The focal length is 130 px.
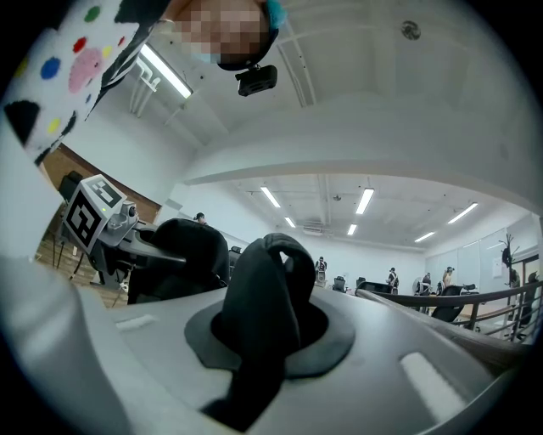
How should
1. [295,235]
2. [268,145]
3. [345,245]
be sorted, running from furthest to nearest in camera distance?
[295,235]
[345,245]
[268,145]

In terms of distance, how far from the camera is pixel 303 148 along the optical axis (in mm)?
1468

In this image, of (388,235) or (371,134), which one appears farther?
(388,235)

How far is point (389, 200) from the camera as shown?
11.424 feet

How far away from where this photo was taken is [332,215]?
5839 millimetres

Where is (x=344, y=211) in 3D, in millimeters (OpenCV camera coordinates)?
(3191, -249, 5167)

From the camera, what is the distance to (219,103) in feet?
6.627

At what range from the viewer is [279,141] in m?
1.692

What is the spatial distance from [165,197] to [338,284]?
716.8 cm

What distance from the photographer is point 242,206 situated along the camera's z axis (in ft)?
16.702

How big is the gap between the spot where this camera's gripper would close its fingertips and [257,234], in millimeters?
6062

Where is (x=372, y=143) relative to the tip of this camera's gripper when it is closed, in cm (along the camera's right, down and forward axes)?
(112.9, -87.2, 98.5)

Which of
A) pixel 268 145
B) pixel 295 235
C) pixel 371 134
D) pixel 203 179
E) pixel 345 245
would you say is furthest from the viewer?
pixel 295 235

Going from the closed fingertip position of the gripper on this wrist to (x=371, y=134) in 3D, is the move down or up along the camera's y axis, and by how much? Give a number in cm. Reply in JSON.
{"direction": "up", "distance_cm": 101.5}

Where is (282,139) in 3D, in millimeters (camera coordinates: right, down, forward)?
(159, -1104, 1674)

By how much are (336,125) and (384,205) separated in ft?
13.566

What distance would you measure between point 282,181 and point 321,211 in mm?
2321

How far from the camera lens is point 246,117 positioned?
2.302m

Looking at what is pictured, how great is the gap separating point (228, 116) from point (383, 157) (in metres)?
2.933

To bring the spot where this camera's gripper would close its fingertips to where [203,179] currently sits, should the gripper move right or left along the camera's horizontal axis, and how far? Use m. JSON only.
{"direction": "left", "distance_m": 1.435}

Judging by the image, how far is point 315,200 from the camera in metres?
4.833

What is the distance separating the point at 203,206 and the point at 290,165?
317.7 centimetres

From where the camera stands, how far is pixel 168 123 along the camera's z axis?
7.370 feet

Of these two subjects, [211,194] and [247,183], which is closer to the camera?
[211,194]

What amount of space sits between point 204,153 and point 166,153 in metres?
0.993

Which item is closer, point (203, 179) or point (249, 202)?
point (203, 179)

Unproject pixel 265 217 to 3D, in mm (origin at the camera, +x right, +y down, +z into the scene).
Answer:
(-301, 57, 6500)
